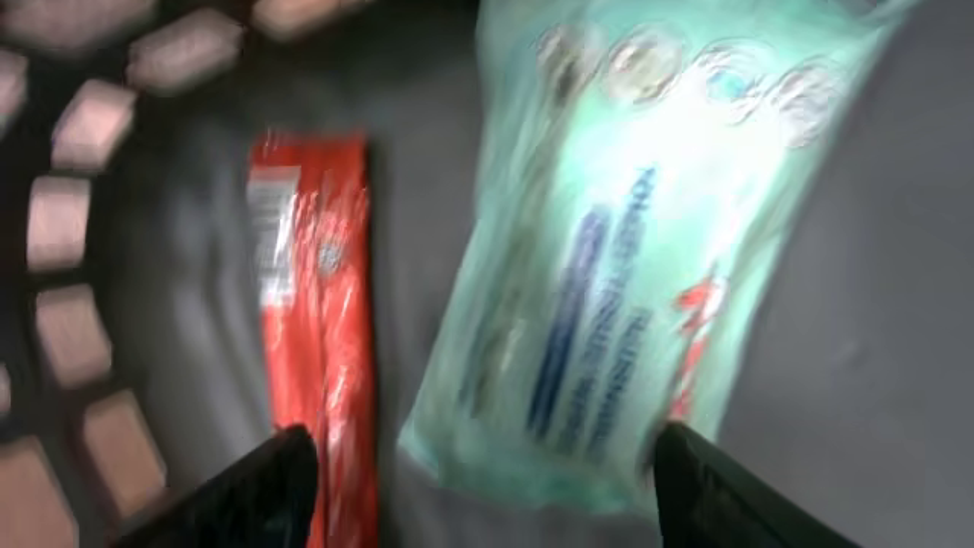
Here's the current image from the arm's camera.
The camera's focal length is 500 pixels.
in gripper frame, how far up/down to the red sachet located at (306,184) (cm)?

3.6 cm up

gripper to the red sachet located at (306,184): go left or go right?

Left

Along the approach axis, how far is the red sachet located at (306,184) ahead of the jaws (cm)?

5.8 cm

